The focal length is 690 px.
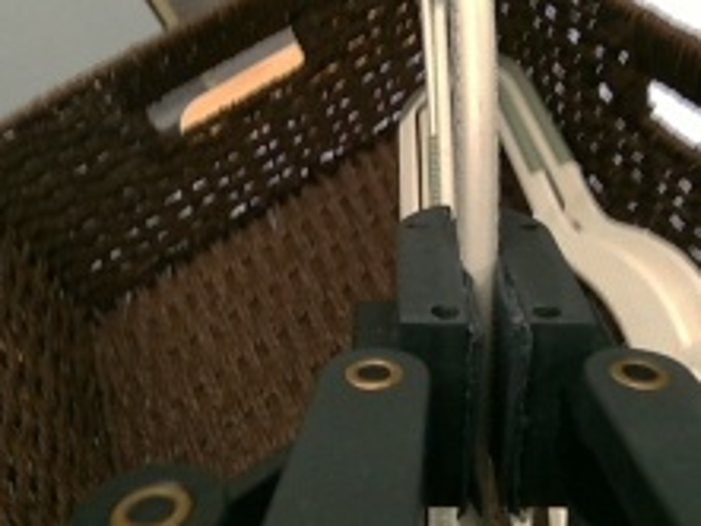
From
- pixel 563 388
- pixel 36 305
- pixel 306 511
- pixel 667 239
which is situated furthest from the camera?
pixel 36 305

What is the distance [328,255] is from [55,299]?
131 millimetres

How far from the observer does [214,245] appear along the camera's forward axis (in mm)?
379

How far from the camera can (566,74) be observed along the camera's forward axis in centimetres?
28.4

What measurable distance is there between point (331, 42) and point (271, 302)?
0.133m

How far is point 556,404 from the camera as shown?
0.080m

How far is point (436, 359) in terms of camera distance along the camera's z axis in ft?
0.264

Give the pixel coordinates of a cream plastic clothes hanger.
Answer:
[471, 49]

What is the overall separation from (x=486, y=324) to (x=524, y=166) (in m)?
0.210

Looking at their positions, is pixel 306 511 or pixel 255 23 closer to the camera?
pixel 306 511

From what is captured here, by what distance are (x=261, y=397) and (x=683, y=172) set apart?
7.94 inches

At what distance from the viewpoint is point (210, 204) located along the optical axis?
0.366 m

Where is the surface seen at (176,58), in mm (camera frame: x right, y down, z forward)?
(-78, -92, 311)

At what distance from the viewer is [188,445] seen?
31.5 centimetres

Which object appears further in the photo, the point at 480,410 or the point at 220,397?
the point at 220,397

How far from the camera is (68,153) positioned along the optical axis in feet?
1.045

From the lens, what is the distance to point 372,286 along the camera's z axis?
0.332 m

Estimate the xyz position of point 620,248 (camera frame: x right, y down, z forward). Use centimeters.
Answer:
(9.2, -0.5, 22.8)
